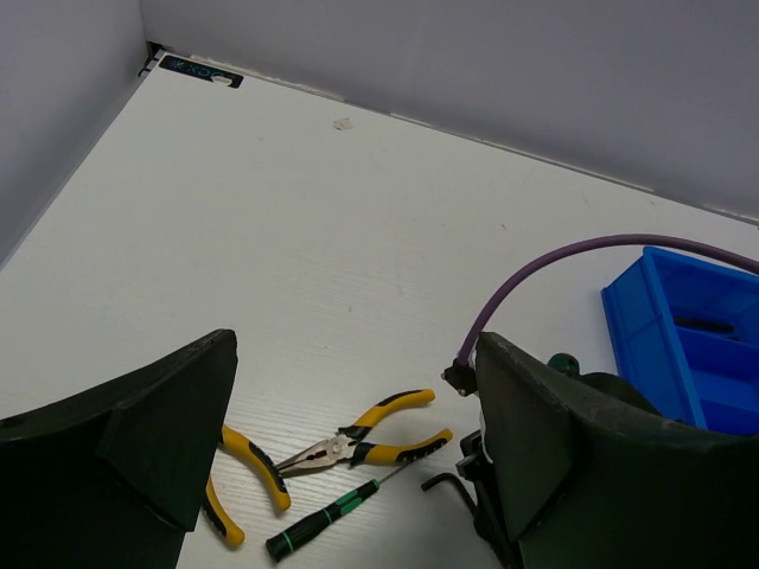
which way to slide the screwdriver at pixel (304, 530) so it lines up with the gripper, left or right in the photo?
right
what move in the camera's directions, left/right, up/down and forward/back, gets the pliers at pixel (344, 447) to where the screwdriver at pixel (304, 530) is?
2.8 cm to the left / 4.7 cm down / 4.7 cm back
